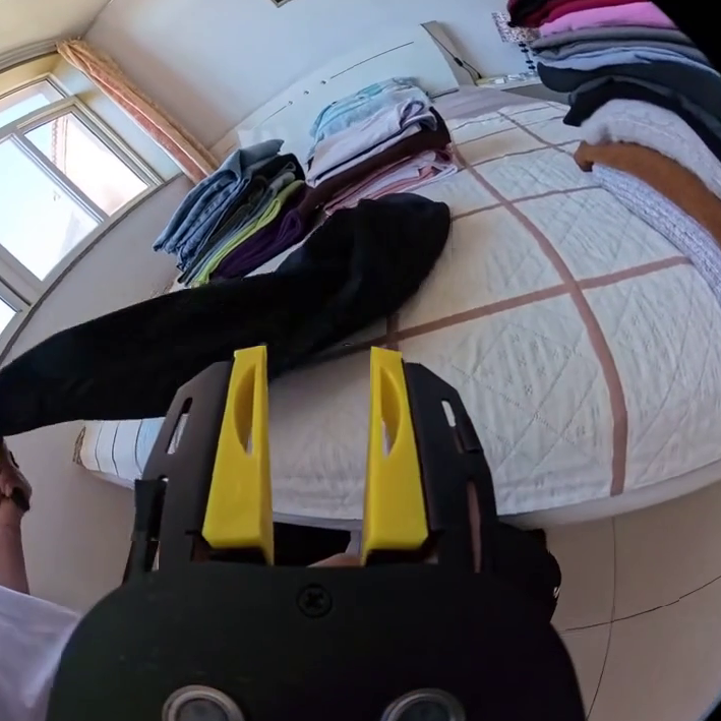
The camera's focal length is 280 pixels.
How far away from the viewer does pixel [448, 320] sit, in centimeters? roughly 26.5 centimeters
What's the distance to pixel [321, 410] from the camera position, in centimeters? roughly 28.1 centimeters
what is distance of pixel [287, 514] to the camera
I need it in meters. roughly 0.291 meters
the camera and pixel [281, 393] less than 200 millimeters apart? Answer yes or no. no
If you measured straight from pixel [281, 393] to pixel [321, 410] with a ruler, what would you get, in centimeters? roughly 6.8 centimeters
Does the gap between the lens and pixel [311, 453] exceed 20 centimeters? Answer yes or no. yes
